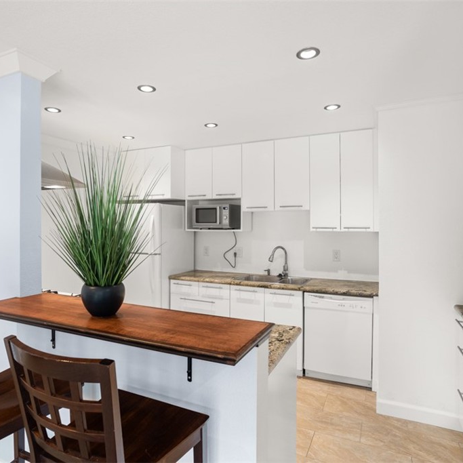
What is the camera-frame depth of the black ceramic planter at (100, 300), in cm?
139.6
